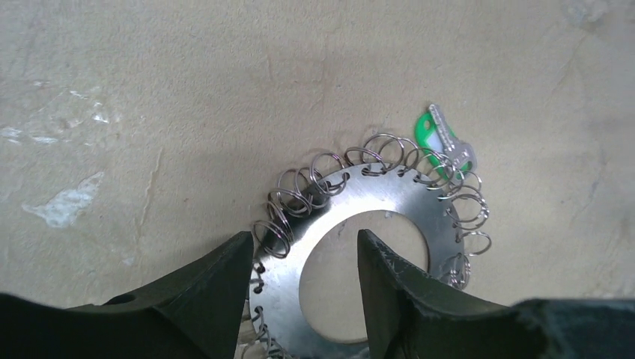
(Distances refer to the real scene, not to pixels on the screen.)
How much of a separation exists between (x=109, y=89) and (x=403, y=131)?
14.3cm

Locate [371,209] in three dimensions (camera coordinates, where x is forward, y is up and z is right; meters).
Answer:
(0.182, -0.015, 0.028)

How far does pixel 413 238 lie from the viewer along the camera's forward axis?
7.84 inches

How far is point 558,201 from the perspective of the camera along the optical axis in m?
0.241

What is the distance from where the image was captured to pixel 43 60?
0.398ft

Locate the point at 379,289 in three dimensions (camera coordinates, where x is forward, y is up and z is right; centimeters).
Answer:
(9.7, -3.3, 1.7)

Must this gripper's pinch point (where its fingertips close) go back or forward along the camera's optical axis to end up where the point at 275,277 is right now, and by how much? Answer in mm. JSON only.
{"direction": "forward", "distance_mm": 23}

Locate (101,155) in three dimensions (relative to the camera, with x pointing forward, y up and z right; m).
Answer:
(0.134, 0.011, -0.093)

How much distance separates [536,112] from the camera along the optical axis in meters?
0.215

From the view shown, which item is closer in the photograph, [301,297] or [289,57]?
[289,57]

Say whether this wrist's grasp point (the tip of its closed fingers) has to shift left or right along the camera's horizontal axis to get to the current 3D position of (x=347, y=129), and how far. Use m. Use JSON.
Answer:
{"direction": "right", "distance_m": 0.021}

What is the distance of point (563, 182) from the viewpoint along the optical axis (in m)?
0.239

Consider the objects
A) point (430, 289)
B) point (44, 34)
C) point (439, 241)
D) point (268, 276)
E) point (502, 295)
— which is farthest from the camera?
point (502, 295)

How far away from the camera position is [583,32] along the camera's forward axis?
21.5 centimetres

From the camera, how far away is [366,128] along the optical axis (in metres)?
0.174

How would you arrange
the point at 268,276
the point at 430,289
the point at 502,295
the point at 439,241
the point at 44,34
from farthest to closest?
the point at 502,295 → the point at 439,241 → the point at 268,276 → the point at 44,34 → the point at 430,289

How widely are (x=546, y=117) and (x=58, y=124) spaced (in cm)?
27.6

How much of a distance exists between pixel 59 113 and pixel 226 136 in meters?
0.064

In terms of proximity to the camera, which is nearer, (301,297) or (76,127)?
(76,127)

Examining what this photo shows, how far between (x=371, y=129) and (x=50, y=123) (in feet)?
0.467

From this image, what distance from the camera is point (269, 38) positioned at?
0.484ft

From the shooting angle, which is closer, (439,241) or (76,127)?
(76,127)

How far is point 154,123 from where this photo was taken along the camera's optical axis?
13.8 centimetres

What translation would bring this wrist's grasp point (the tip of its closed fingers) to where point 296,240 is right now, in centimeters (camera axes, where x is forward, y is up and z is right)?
(2.3, -0.6, -0.6)

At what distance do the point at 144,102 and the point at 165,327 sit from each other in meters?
0.105

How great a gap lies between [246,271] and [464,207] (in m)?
0.148

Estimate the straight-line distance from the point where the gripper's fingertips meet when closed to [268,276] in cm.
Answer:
3.8
